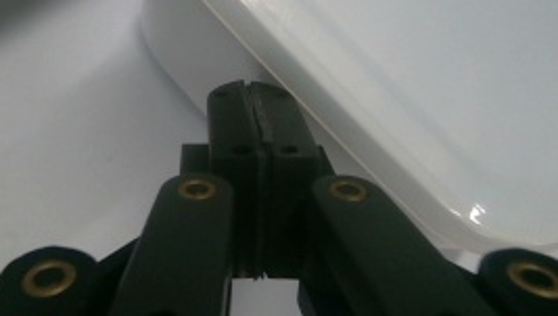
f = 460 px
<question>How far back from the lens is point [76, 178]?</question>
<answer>12.7 cm</answer>
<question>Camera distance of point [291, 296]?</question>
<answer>14.2 cm</answer>
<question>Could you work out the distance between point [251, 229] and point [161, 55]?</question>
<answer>8.0 cm</answer>
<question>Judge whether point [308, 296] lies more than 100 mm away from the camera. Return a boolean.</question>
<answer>false</answer>
